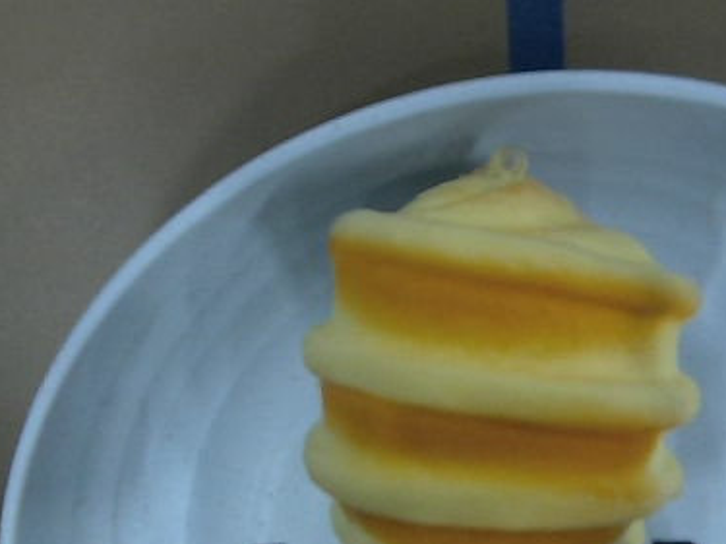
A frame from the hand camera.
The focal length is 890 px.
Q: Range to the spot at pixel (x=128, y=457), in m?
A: 0.175
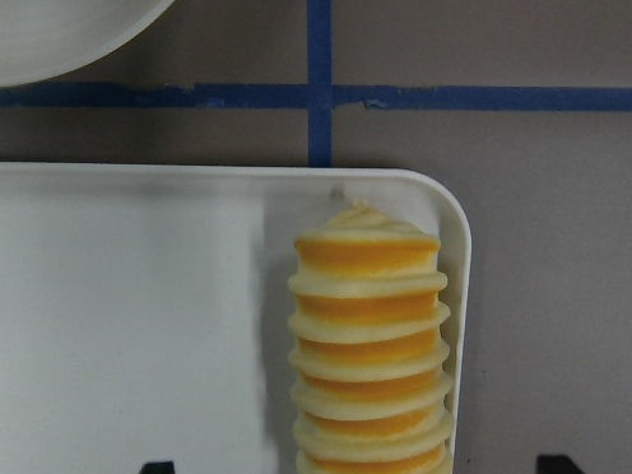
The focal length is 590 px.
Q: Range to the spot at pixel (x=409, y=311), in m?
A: 0.222
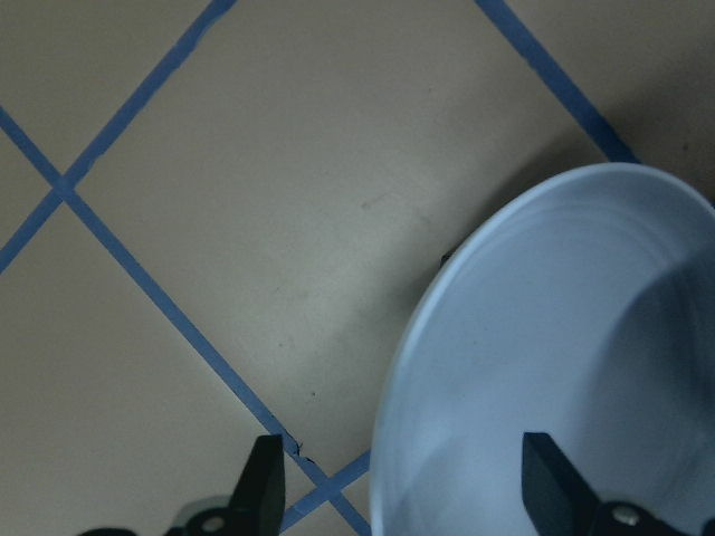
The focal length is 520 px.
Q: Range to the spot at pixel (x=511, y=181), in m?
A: 0.245
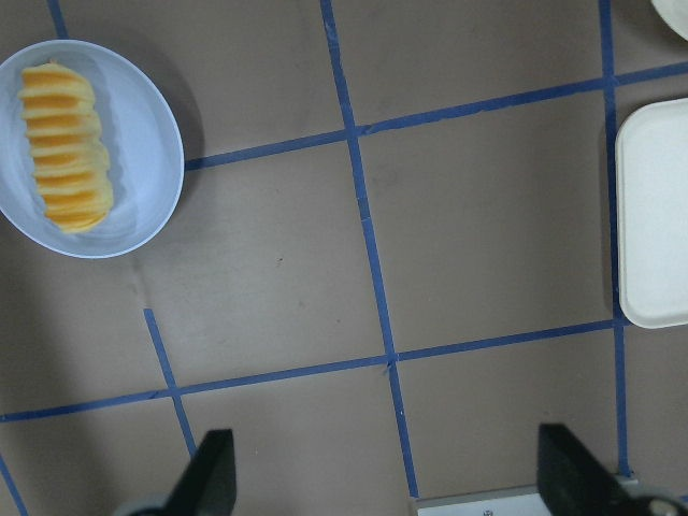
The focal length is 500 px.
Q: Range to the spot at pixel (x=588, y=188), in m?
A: 0.479
